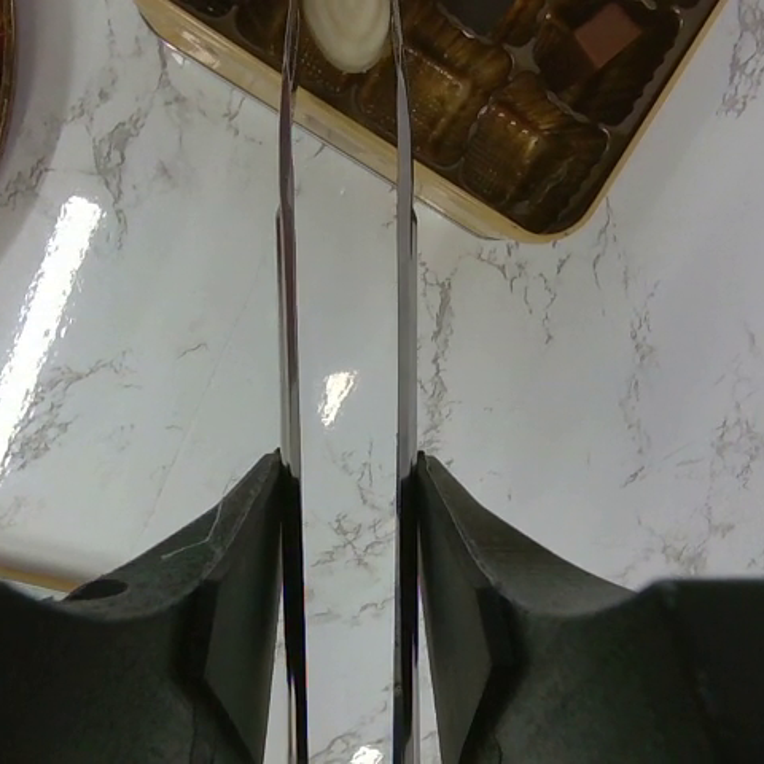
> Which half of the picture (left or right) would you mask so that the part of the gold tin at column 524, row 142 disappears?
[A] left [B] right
[B]
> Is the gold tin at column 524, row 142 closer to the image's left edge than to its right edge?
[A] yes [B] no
[B]
